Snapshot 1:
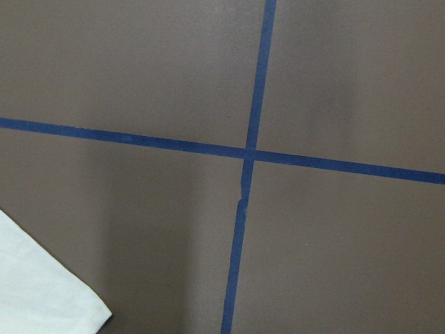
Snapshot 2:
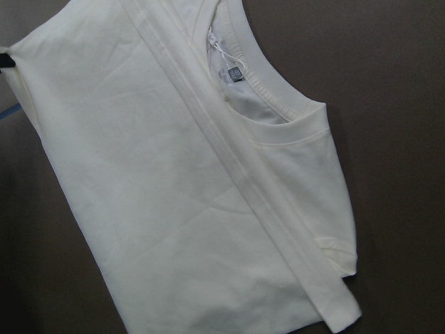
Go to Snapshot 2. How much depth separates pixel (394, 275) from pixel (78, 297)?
17.4 cm
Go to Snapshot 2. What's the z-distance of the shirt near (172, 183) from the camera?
36.8 cm
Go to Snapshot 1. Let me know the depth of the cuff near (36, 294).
33.0 cm
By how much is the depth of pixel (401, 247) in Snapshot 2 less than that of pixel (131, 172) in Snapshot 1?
4.5 cm
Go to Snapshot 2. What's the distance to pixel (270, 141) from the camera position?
32.4 cm
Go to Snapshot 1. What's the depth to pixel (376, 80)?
31.1 cm
